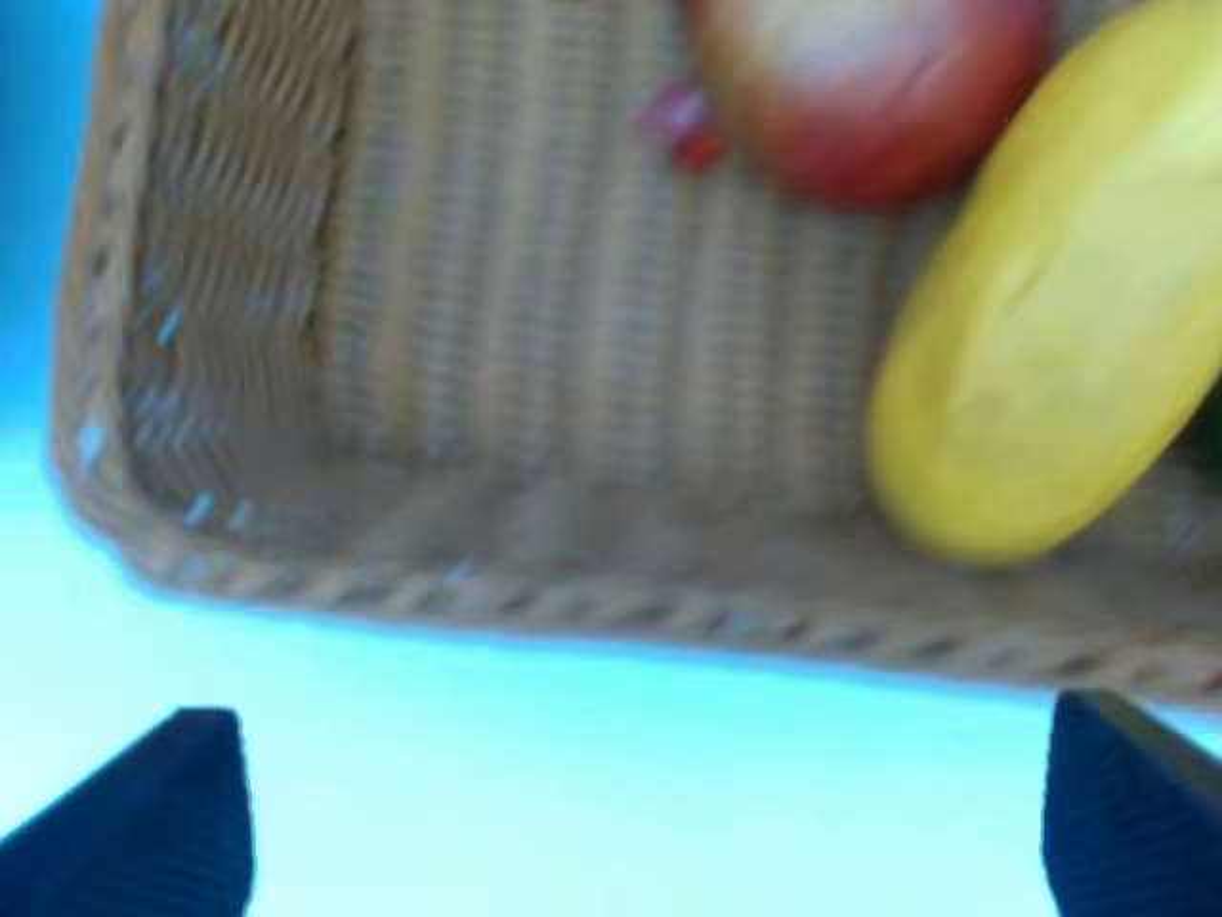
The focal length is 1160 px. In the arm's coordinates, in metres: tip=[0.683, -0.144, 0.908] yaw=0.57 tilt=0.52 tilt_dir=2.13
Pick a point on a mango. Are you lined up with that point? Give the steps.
Mango: pixel (1053, 327)
Going straight down, the gripper lands at: (596, 668)
Gap right in the picture ≈ 0.084 m
Gap up in the picture ≈ 0.068 m
Picture right, in the arm's axes = (cos(yaw), sin(yaw)) = (cos(0.57), sin(0.57)) = (0.842, 0.540)
Picture up, in the arm's axes = (-sin(yaw), cos(yaw)) = (-0.540, 0.842)
Move = gap right · picture right + gap up · picture up = 0.084 · (0.842, 0.540) + 0.068 · (-0.540, 0.842) = (0.034, 0.103) m
Goal = tip + move = (0.683, -0.144) + (0.034, 0.103) = (0.717, -0.041) m
Distance to move = √(0.034² + 0.103²) = 0.108 m
Lined up (within 0.02 m)? 0.108 ≥ 0.02, so no
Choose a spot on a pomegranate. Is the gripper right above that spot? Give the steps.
Pomegranate: pixel (871, 98)
Going straight down, the gripper lands at: (596, 668)
Gap right in the picture ≈ 0.055 m
Gap up in the picture ≈ 0.121 m
Picture right, in the arm's axes = (cos(yaw), sin(yaw)) = (cos(0.57), sin(0.57)) = (0.842, 0.540)
Picture up, in the arm's axes = (-sin(yaw), cos(yaw)) = (-0.540, 0.842)
Move = gap right · picture right + gap up · picture up = 0.055 · (0.842, 0.540) + 0.121 · (-0.540, 0.842) = (-0.019, 0.132) m
Goal = tip + move = (0.683, -0.144) + (-0.019, 0.132) = (0.664, -0.012) m
Distance to move = √((-0.019)² + 0.132²) = 0.133 m
Lined up (within 0.02 m)? 0.133 ≥ 0.02, so no
